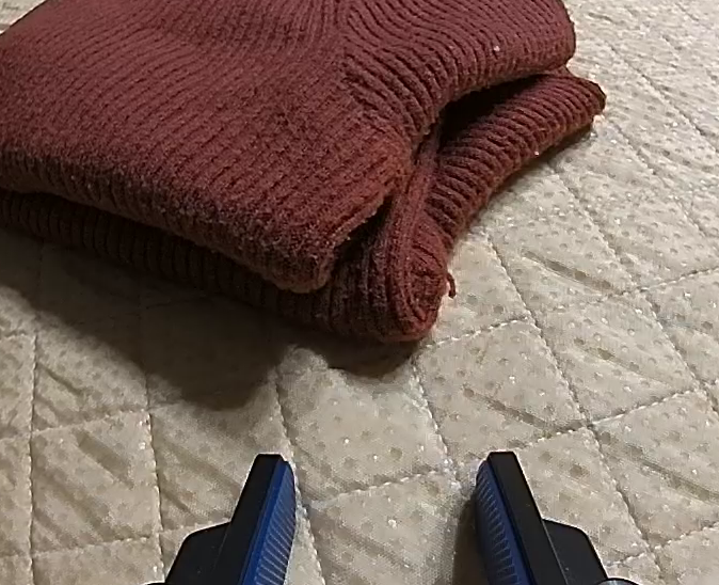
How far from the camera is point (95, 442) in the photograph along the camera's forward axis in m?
0.138

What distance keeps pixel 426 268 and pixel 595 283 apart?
1.86 inches

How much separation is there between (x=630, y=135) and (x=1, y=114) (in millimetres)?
199

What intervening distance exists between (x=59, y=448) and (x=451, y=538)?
0.091 metres

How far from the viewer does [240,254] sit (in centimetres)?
13.4

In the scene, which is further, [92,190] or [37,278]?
[37,278]

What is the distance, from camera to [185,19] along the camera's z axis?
18.6 centimetres

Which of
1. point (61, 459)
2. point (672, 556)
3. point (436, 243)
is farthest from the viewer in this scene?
point (436, 243)

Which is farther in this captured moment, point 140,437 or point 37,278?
point 37,278

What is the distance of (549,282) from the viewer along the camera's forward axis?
16.0 cm

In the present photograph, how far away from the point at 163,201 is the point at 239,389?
4.6cm

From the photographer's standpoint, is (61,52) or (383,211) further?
(61,52)

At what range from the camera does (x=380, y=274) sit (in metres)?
0.143

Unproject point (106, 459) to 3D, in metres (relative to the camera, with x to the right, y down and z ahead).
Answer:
(-0.058, 0.038, 0.136)

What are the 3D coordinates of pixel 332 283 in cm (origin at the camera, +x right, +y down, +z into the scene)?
(-0.6, -0.2, 14.7)

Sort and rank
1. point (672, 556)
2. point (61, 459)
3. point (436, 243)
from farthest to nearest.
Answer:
point (436, 243), point (61, 459), point (672, 556)

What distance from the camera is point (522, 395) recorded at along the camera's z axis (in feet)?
0.464

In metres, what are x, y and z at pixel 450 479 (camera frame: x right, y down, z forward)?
(0.019, 0.039, 0.130)

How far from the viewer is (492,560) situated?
10.4 cm

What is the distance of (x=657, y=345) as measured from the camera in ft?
0.484

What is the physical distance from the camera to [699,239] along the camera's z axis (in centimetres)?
16.8

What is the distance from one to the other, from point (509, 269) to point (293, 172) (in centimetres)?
6.2

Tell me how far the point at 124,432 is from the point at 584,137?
0.162 metres
